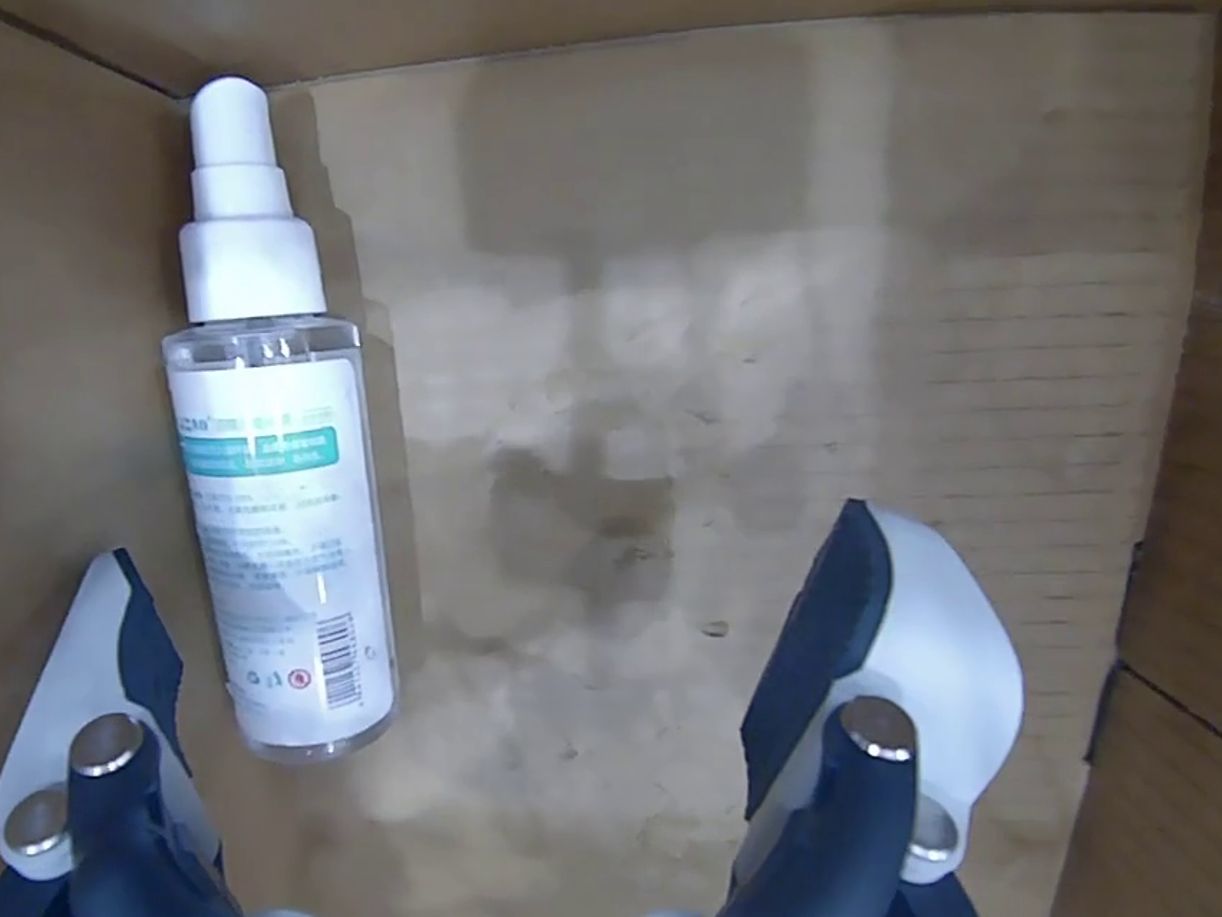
<question>Give your best guess for how wide the small white spray bottle seen at 264,378 is.</question>
<answer>Looks like 3.9 cm.</answer>
<question>Tell me the distance between the camera and the small white spray bottle seen at 264,378.</question>
<answer>It's about 14.0 cm away.</answer>
<question>The small white spray bottle seen at 264,378 — real length?</question>
<answer>Looks like 15.0 cm.</answer>
